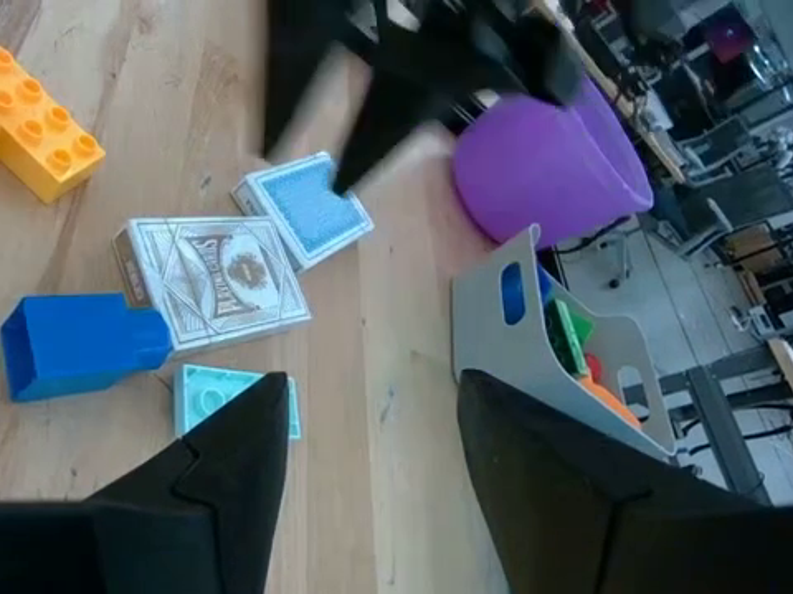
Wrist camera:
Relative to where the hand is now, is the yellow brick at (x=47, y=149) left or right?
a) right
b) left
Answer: b
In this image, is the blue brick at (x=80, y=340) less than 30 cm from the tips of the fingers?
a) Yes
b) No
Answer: a
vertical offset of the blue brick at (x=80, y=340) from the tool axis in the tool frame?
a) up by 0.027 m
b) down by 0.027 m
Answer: b
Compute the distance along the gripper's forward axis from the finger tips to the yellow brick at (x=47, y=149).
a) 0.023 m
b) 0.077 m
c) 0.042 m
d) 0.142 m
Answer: d
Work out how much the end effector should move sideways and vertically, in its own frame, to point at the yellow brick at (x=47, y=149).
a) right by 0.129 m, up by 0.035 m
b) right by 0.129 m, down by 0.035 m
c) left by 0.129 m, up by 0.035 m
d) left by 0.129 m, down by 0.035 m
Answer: c
